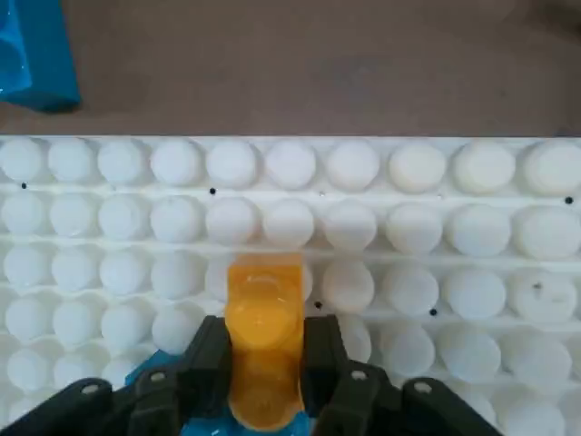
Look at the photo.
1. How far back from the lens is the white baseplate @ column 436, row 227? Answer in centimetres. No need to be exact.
Approximately 17 cm.
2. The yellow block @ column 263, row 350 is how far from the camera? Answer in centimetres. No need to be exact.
Close to 12 cm.
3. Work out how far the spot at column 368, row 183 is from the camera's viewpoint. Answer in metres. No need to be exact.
Its depth is about 0.18 m.
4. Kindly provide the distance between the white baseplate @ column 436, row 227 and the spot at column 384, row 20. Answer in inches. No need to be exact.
About 5 in apart.
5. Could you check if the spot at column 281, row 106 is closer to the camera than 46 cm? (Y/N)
Y
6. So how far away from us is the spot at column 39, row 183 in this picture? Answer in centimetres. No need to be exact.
Estimated at 21 cm.
